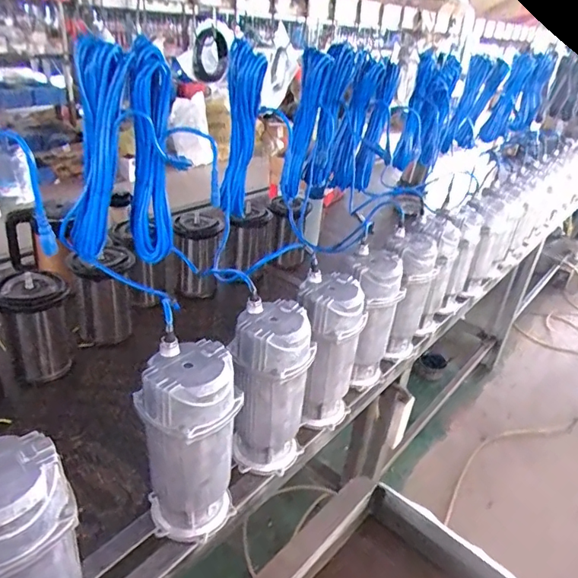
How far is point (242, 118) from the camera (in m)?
1.022
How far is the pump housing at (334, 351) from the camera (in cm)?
95.9
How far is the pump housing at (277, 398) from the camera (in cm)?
85.5
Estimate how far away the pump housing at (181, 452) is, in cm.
73.1
